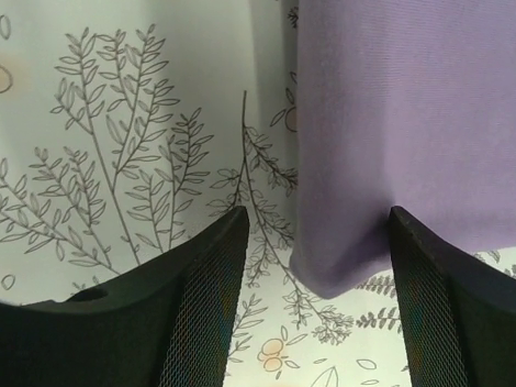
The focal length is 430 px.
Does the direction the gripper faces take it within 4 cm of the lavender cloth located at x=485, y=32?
no
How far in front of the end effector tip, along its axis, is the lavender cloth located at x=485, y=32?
around 4.3 cm
